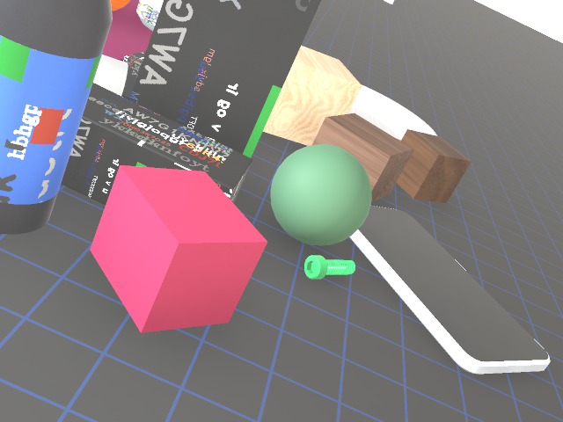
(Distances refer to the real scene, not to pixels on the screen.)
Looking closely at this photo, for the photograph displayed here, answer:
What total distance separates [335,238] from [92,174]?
0.429ft

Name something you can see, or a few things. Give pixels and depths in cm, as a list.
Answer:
- ball (321,194): 34.7 cm
- cube (431,167): 51.4 cm

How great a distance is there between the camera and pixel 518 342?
14.49 inches

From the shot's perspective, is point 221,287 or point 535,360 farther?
point 535,360

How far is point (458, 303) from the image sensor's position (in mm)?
378

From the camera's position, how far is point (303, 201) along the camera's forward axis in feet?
1.148

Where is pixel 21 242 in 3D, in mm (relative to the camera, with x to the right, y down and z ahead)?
(-107, 13, 276)

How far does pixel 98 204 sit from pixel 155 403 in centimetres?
12.6

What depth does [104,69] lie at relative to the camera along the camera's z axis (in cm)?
40.1

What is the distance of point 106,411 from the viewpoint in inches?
8.62

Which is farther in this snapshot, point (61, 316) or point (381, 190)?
point (381, 190)

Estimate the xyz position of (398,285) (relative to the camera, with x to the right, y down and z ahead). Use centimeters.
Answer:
(6.6, 4.1, 37.4)

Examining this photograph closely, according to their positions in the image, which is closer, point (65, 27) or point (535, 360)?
point (65, 27)

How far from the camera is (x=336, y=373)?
0.947ft

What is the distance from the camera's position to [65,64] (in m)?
0.247

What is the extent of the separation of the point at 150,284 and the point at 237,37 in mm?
150

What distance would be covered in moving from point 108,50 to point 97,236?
0.856 feet

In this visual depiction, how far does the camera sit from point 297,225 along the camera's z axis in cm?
35.7
